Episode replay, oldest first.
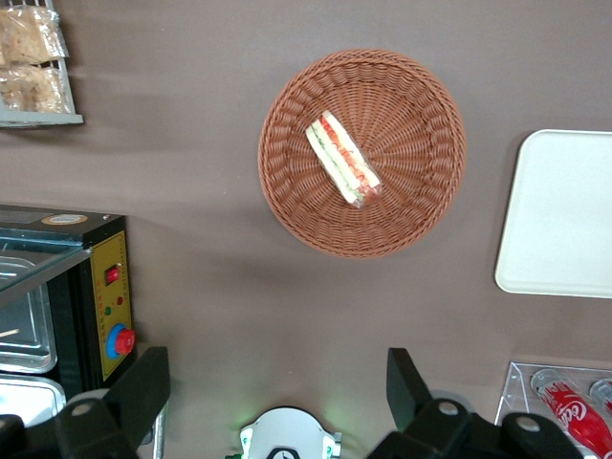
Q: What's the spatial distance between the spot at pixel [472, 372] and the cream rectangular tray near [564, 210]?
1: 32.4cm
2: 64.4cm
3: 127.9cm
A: 1: 32.4cm
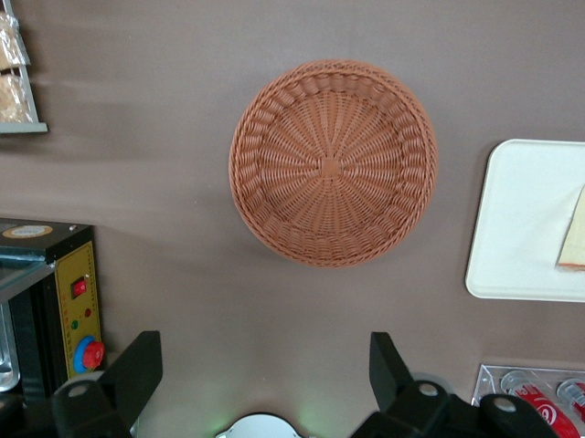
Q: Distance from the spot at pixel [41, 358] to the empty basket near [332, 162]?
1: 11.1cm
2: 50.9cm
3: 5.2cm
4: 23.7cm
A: 2: 50.9cm
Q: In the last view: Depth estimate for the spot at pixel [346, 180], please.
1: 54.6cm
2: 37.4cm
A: 1: 54.6cm
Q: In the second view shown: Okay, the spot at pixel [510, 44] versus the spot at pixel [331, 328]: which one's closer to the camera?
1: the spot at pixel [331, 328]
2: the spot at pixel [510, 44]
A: 2: the spot at pixel [510, 44]
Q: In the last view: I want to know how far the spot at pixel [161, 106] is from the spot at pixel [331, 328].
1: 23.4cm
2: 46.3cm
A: 2: 46.3cm
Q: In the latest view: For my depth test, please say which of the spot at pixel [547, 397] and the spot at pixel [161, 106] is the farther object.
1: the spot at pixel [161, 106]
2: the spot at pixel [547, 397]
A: 2: the spot at pixel [547, 397]
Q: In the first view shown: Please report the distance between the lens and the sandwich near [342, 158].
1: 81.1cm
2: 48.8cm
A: 2: 48.8cm
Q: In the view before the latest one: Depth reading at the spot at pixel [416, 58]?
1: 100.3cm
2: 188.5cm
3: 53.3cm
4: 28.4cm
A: 3: 53.3cm
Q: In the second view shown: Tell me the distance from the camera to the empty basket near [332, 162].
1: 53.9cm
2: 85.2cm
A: 1: 53.9cm
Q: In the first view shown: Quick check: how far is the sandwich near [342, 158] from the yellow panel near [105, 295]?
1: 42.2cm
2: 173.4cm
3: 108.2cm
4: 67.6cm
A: 1: 42.2cm
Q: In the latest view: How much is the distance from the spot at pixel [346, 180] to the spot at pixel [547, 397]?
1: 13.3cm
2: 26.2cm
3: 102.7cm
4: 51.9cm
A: 4: 51.9cm
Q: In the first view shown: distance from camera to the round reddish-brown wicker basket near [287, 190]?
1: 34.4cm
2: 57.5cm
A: 2: 57.5cm
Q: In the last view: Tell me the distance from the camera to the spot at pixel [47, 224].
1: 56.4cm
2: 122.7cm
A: 1: 56.4cm
